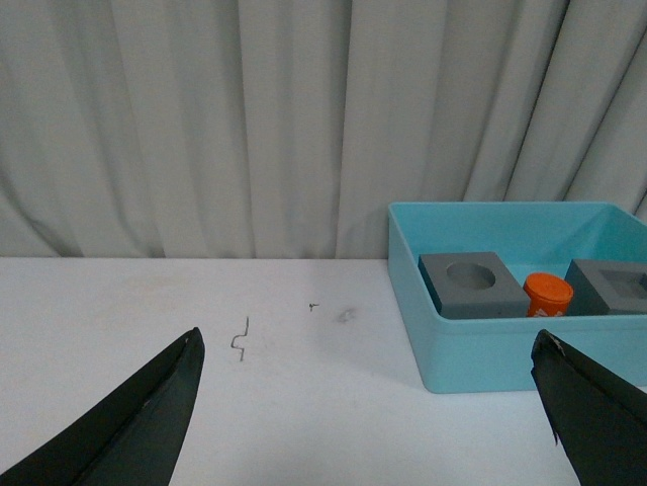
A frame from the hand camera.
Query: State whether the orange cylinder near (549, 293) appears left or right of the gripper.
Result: right
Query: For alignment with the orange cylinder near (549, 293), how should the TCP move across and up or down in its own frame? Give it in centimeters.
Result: It's 21.7 centimeters to the right and 16.9 centimeters down in the gripper's frame.
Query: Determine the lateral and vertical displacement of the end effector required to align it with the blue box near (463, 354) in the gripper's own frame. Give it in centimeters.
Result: To line the gripper up with the blue box near (463, 354) in its own frame, it should move 11.6 centimeters to the right and 19.1 centimeters down.
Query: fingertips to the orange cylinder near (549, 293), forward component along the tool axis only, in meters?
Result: 0.247 meters forward.
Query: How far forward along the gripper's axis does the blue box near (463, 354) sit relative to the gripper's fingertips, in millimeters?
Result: 185 millimeters ahead.
